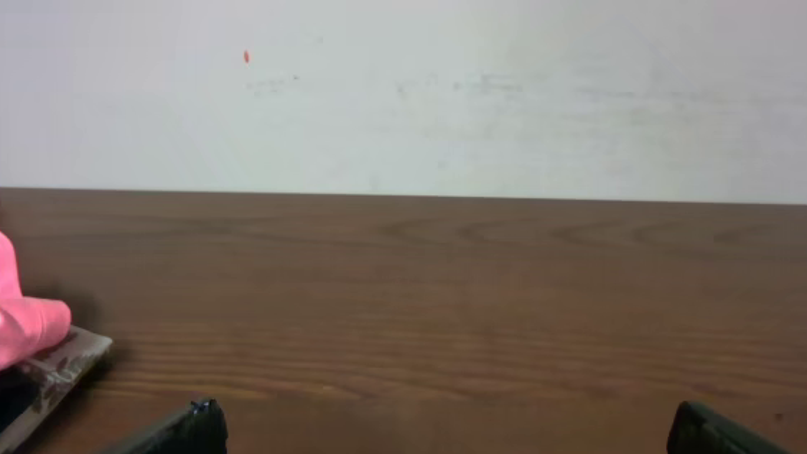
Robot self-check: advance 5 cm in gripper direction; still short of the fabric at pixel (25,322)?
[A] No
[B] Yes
[B] Yes
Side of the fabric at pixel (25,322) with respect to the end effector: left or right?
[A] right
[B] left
[B] left
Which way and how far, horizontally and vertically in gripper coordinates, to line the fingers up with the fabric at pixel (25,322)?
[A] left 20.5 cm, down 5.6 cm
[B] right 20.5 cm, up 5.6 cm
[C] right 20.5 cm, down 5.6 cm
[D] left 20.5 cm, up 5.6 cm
[A] left 20.5 cm, down 5.6 cm
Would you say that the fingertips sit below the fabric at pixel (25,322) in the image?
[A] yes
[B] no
[A] yes
